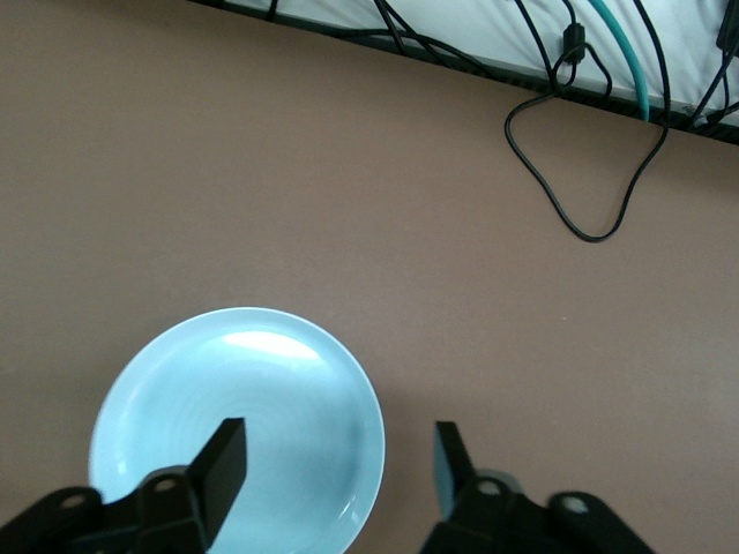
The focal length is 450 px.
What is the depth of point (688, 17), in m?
0.397
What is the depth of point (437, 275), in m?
0.342
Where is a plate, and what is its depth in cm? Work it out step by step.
Location: (262, 366)
Opposite edges: (124, 371), (376, 493)
Size in the image = √((376 − 124)² + (493 − 371)²) = 280 px
Physical size ≈ 18.4 cm
Depth = focal length × physical size / size in the image = 450 × 18.4 / 280 = 29.6 cm
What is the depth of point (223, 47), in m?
0.351
